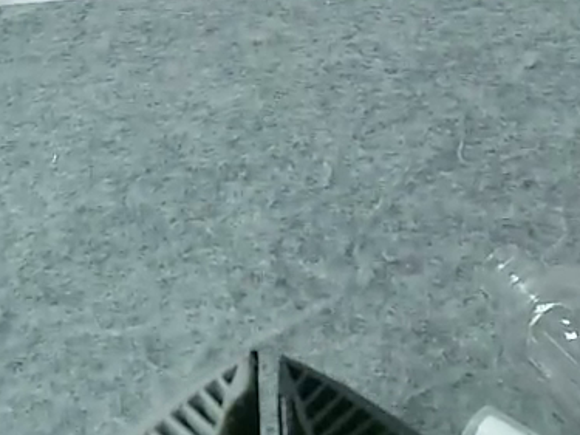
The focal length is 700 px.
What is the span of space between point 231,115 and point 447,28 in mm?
105

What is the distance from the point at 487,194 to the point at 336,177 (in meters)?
0.06

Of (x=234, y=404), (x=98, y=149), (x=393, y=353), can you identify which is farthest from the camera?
(x=98, y=149)

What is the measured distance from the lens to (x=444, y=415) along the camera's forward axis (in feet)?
0.64

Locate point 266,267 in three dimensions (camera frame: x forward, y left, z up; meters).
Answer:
(0.239, 0.008, -0.017)

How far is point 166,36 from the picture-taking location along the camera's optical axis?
33.8cm

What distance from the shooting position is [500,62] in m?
0.29

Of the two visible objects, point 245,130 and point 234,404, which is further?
point 245,130

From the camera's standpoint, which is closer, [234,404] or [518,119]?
[234,404]

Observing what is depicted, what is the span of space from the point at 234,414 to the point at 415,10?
262mm

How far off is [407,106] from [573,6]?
3.79 inches

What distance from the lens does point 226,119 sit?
0.29 meters

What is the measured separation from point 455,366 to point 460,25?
17.2 cm

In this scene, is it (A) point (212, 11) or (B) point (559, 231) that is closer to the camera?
(B) point (559, 231)

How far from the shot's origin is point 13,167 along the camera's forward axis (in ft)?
0.95

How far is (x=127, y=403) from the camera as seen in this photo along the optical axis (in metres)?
0.21

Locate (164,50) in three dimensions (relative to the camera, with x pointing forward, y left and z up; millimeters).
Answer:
(331, 57, 76)

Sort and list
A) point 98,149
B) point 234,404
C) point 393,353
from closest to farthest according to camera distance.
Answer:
point 234,404
point 393,353
point 98,149

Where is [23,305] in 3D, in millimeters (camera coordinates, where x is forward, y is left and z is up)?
(244, 91, -30)

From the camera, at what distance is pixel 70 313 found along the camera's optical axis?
23.9 cm

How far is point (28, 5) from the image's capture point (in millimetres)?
369

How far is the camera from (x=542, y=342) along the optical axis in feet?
0.67
